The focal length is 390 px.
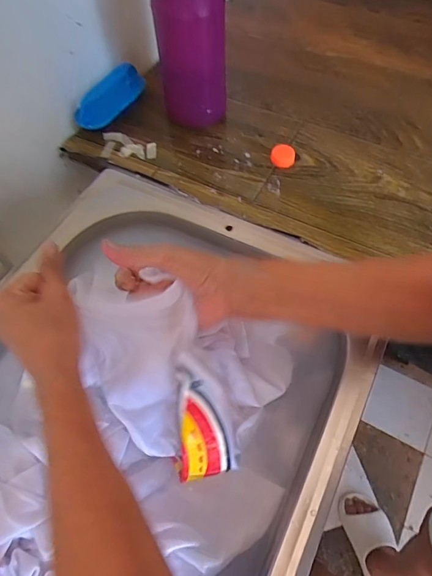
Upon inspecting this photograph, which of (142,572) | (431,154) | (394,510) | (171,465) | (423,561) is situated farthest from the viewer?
(394,510)

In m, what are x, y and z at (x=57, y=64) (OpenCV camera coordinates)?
(-0.202, -0.285, 0.496)

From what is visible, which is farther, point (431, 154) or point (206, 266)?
point (431, 154)

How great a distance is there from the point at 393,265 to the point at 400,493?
100.0 centimetres

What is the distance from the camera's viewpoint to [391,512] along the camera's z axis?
104.5 centimetres

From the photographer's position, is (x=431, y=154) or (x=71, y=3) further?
(x=431, y=154)

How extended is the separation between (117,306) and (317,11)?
69.8 cm

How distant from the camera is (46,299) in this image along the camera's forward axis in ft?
1.05

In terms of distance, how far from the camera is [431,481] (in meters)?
1.06

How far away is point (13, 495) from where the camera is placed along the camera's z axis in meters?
0.34

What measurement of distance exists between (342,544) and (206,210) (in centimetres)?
96.0

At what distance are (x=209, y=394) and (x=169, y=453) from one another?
0.261ft

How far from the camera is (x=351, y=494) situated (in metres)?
1.04

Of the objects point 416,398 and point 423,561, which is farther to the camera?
point 416,398

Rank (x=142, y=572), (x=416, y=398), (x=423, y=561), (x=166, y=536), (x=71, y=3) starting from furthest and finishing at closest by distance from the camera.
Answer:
(x=416, y=398), (x=423, y=561), (x=71, y=3), (x=166, y=536), (x=142, y=572)

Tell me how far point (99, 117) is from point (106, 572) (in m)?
0.52

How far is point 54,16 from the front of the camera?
1.507 ft

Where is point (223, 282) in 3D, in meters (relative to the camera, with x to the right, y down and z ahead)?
(0.007, -0.005, 0.344)

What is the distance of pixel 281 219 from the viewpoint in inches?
18.76

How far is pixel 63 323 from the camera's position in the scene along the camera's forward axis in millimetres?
321

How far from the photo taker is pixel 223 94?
1.720 feet

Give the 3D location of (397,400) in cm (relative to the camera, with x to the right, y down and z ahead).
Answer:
(54.6, 33.8, 116.9)

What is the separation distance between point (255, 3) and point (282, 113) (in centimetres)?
29.5
